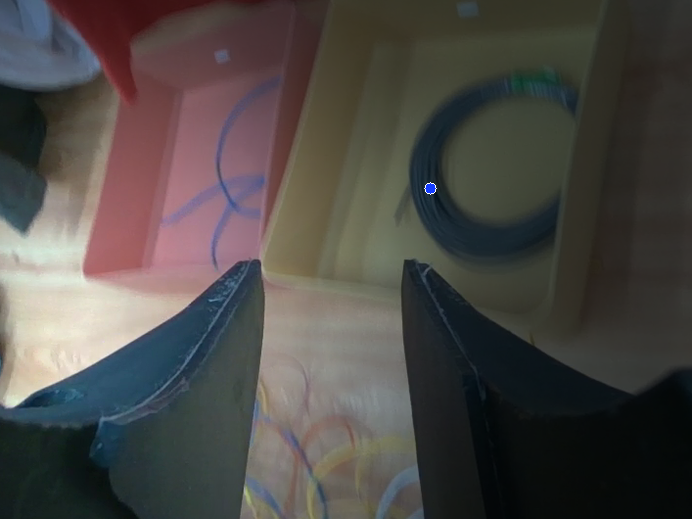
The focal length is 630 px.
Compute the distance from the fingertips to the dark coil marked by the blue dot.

~25.6 centimetres

